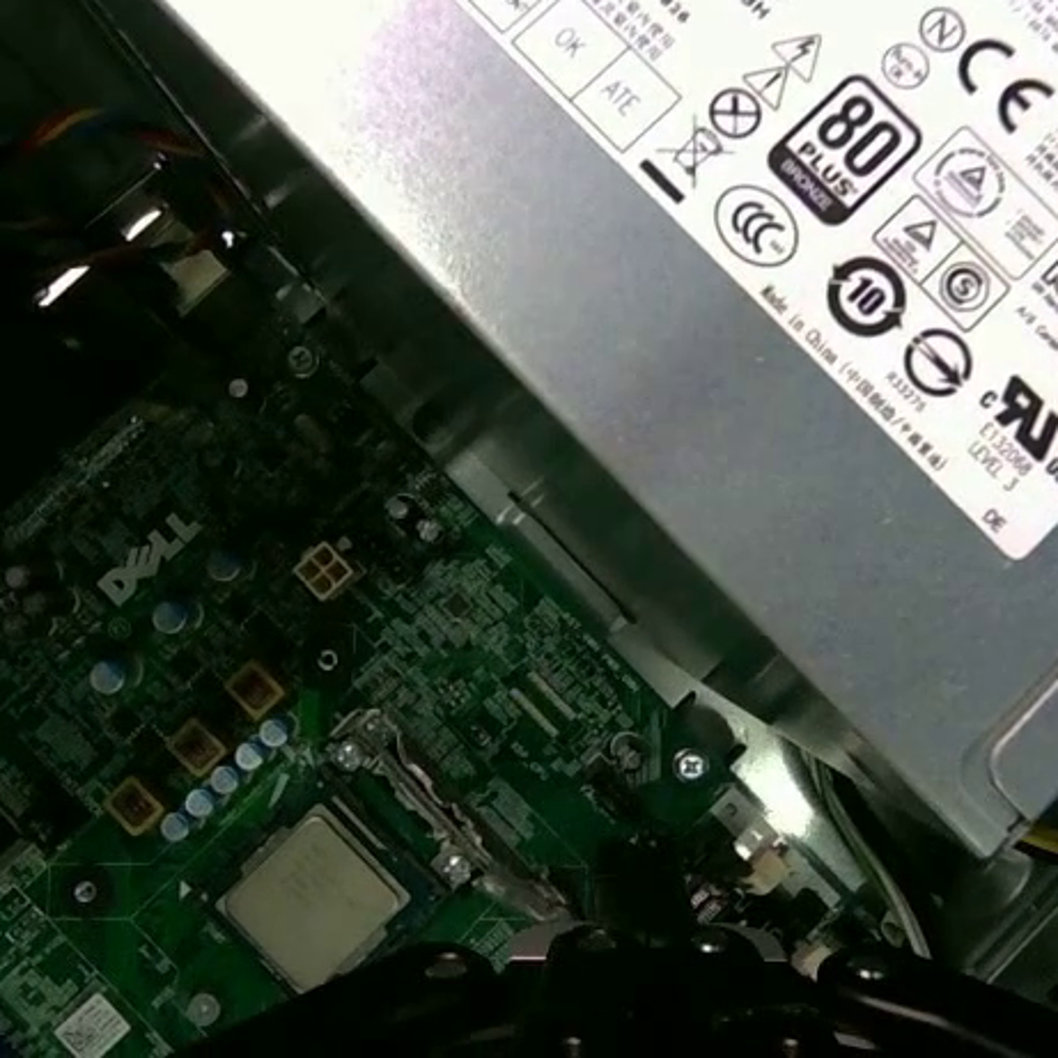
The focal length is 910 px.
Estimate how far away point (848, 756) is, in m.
0.093
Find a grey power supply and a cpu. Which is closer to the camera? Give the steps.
Grey power supply: pixel (765, 304), depth ≈ 7.7 cm
Cpu: pixel (315, 898), depth ≈ 20.2 cm
Comparison: 7.7 < 20.2
Answer: grey power supply
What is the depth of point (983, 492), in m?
0.077
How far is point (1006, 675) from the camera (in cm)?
7.6
